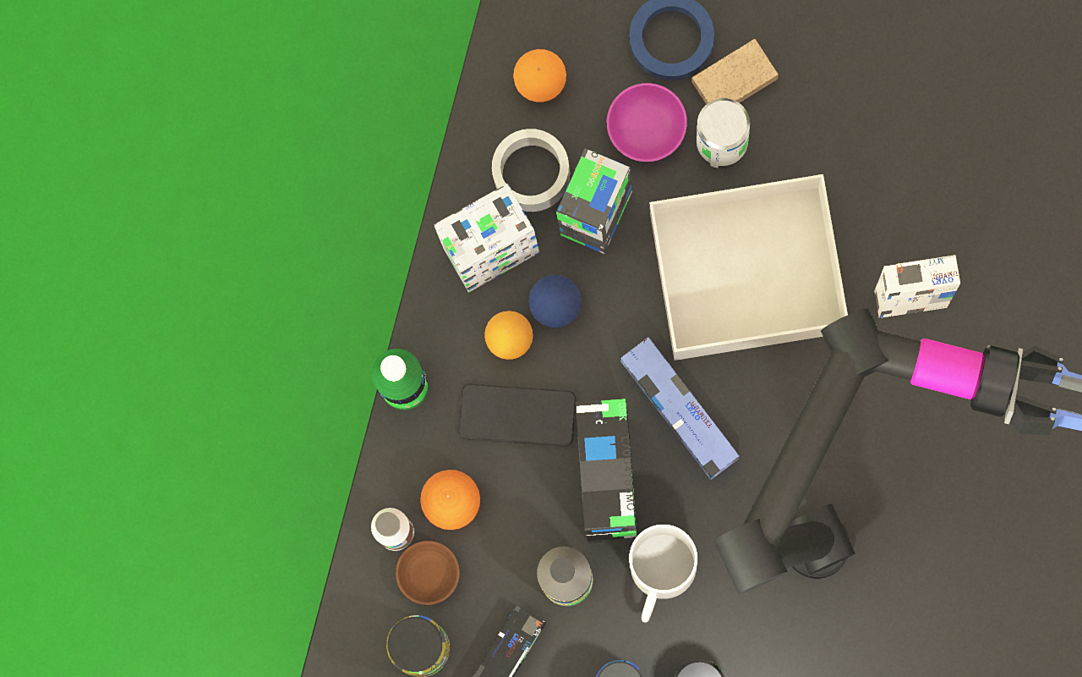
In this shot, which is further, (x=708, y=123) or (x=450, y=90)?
(x=450, y=90)

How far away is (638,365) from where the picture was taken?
12.664ft

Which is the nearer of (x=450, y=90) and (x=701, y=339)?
(x=701, y=339)

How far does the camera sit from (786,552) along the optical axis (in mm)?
3533

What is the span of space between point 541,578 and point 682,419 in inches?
11.18

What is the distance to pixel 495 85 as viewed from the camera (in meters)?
3.963

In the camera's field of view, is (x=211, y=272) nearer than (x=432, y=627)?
No

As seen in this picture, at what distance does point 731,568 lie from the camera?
3465 millimetres

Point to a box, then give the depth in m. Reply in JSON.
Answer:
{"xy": [680, 408], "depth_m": 3.850}

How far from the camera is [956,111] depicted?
393.2cm

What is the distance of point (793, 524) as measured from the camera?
3.732m

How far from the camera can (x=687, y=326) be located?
3.901 m

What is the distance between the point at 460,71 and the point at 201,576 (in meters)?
0.882

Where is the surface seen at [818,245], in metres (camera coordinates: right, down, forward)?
(0.355, -0.118, 3.910)

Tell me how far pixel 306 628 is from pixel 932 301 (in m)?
1.292

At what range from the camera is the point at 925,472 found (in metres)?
3.864

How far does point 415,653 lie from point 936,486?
0.692 meters

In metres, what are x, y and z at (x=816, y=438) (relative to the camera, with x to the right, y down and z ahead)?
(0.316, 0.115, 3.500)
